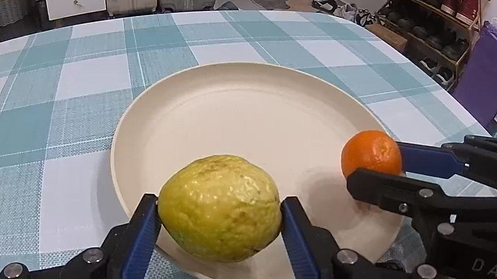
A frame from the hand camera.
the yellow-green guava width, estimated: 4.5 cm
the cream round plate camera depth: 22.4 cm
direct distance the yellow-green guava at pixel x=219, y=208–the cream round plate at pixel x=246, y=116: 13.5 cm
